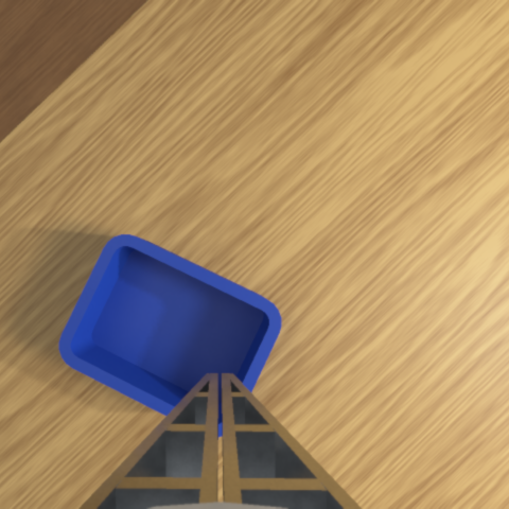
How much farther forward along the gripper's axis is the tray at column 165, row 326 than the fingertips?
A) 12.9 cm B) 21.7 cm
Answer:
A
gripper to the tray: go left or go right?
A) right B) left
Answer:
B
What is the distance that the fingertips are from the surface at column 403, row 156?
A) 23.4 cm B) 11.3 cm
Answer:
A
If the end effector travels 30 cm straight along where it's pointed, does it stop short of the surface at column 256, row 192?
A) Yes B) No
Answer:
B
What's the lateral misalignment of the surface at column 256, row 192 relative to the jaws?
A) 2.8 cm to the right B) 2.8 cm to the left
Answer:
A
